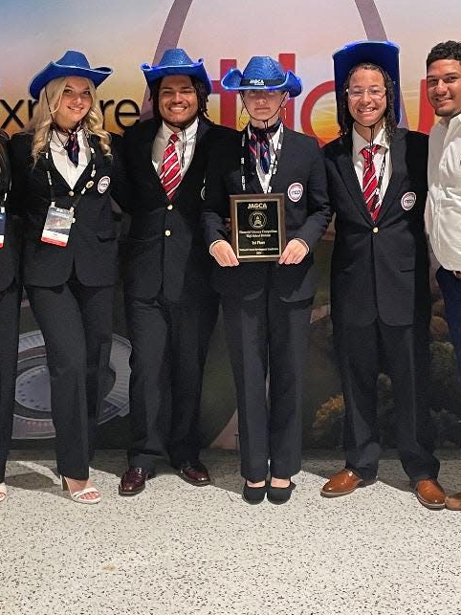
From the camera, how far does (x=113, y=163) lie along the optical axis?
3.71 m

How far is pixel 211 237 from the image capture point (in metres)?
3.60

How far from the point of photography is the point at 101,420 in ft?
14.0

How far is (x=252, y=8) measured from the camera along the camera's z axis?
12.9 feet

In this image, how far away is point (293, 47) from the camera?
3961 mm

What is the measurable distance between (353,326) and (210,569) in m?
1.13

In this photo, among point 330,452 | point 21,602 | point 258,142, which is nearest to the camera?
point 21,602

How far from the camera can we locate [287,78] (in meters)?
3.51

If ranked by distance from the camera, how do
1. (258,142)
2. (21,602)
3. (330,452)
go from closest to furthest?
(21,602) → (258,142) → (330,452)

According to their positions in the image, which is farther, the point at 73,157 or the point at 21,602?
the point at 73,157

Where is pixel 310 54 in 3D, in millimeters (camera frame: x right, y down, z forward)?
(355, -1126, 3966)

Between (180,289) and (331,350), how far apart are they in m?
0.88

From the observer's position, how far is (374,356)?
12.4 feet

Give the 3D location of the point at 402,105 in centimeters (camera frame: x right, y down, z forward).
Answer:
(77, -90, 400)

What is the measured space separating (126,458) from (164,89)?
1.72m

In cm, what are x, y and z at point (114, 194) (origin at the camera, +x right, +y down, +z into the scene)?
(-49, -48, 378)

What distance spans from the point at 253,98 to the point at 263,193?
1.23 feet

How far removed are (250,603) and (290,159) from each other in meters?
1.68

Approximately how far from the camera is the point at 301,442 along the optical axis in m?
4.13

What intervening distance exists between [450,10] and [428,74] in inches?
25.5

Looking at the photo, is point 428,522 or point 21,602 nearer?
point 21,602

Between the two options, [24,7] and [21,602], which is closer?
[21,602]

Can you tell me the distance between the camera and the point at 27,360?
423 cm
